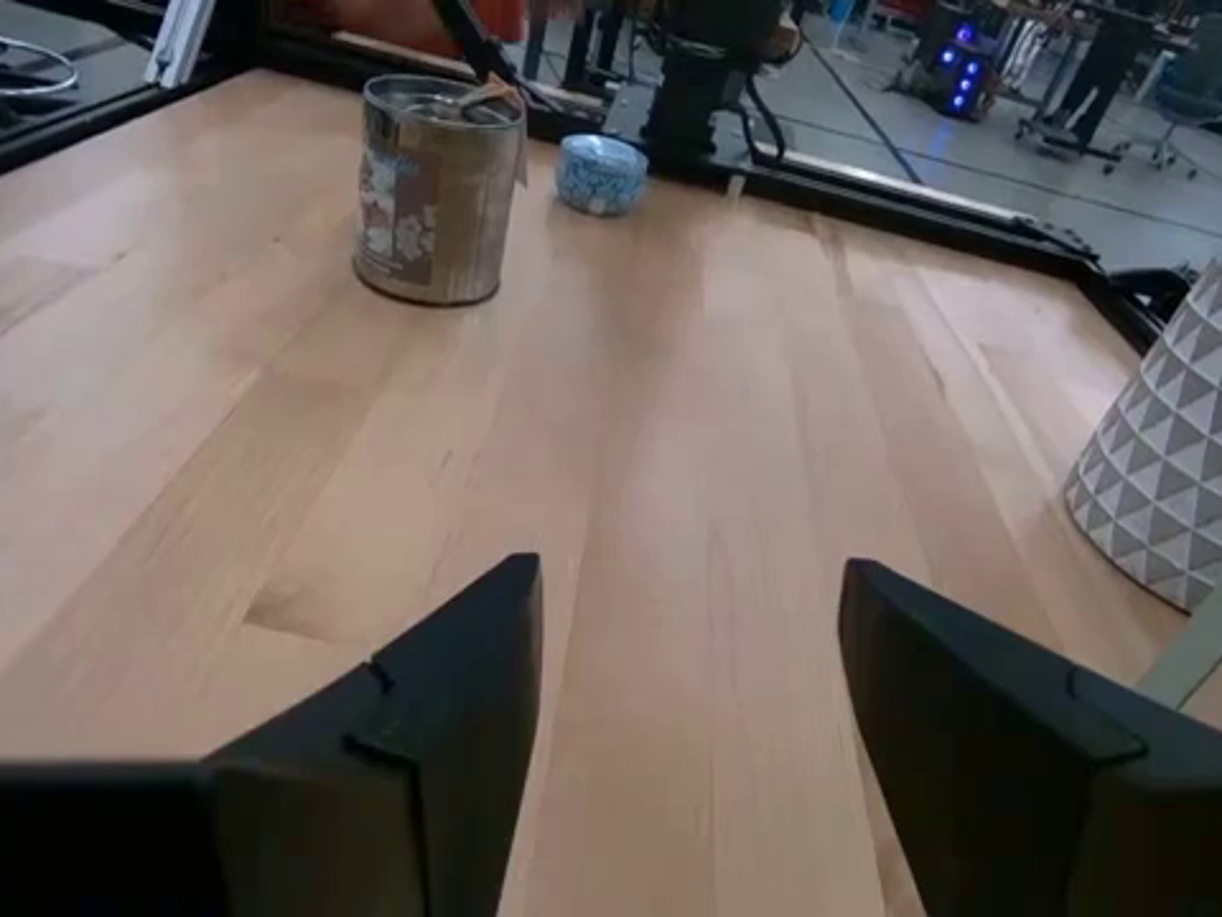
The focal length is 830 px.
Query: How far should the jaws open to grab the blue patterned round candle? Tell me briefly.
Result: My estimate is 61 mm.
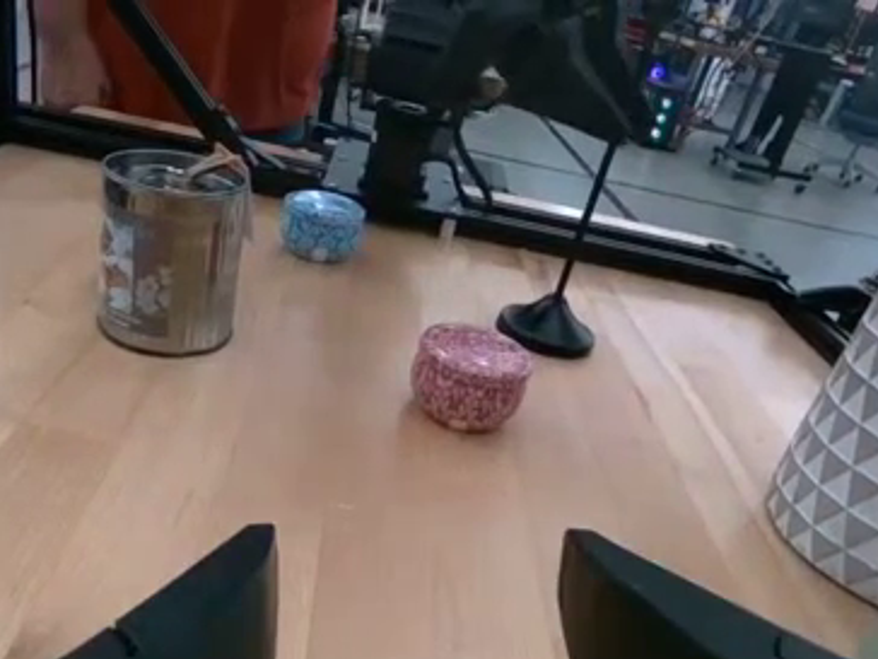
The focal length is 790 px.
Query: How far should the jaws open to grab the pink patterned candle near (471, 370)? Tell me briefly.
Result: My estimate is 59 mm.
